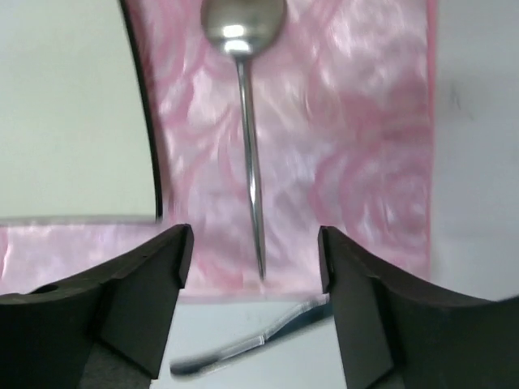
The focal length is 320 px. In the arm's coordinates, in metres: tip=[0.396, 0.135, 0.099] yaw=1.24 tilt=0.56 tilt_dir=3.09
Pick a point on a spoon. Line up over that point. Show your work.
Spoon: at (247, 121)
Going straight down, the gripper lands at: (277, 185)
Gap right in the image: about -0.019 m
Gap up in the image: about 0.043 m
Image right, in the arm's axes = (cos(yaw), sin(yaw)) = (cos(1.24), sin(1.24)) = (0.325, 0.946)
Image up, in the arm's axes = (-sin(yaw), cos(yaw)) = (-0.946, 0.325)
Move = gap right * image right + gap up * image up = -0.019 * (0.325, 0.946) + 0.043 * (-0.946, 0.325) = (-0.047, -0.004) m
Goal = tip + move = (0.396, 0.135) + (-0.047, -0.004) = (0.349, 0.131) m
Distance to move = sqrt((-0.047)^2 + (-0.004)^2) = 0.047 m
Already lined up (within 0.02 m)? 0.047 >= 0.02, so no
